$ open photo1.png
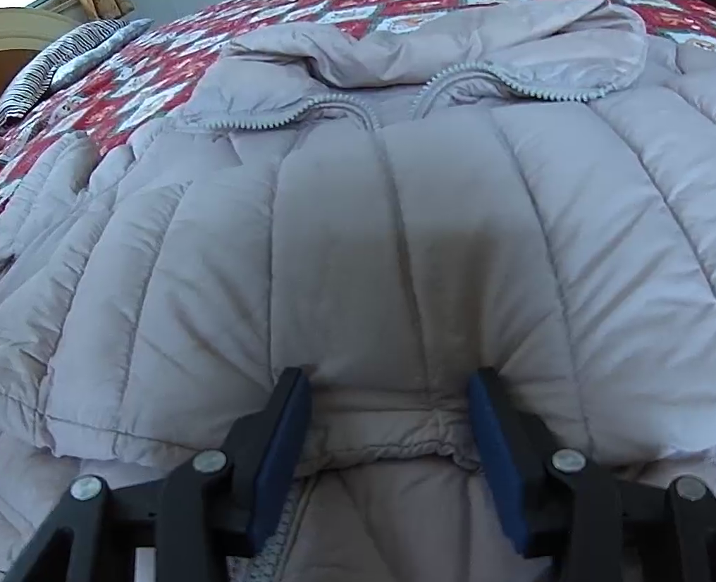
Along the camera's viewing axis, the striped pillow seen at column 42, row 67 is 1.027 meters out.
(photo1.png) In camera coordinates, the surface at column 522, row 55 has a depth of 0.186 meters.
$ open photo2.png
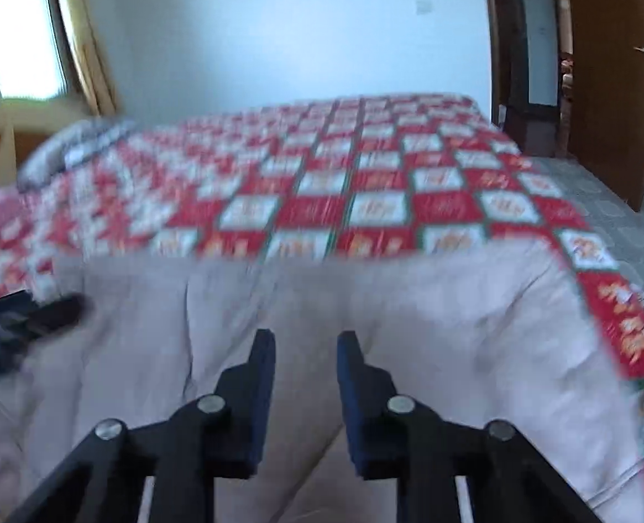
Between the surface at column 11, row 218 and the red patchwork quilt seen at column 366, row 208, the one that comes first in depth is the red patchwork quilt seen at column 366, row 208.
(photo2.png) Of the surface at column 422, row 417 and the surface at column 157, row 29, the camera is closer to the surface at column 422, row 417.
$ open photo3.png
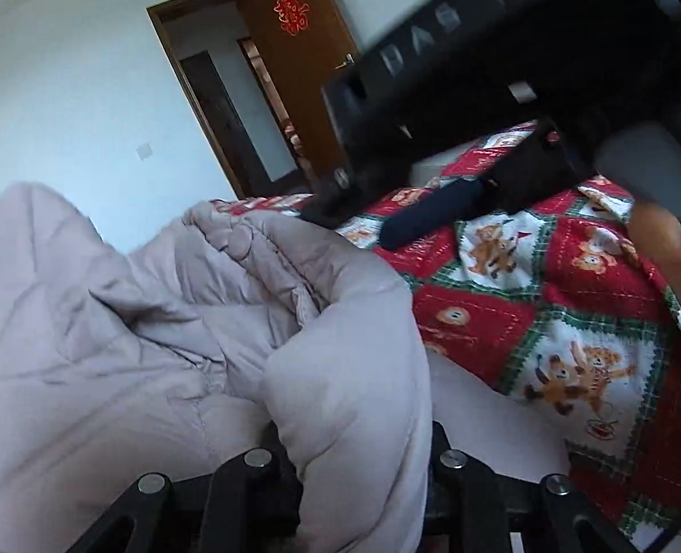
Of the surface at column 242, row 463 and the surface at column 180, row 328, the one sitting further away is the surface at column 180, row 328.
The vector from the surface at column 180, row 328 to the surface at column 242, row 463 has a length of 0.131 meters.
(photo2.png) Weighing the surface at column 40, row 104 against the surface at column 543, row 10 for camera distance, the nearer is the surface at column 40, row 104.
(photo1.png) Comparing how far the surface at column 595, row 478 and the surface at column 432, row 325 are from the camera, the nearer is the surface at column 595, row 478.
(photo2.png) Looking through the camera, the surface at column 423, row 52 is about 1.864 meters away.
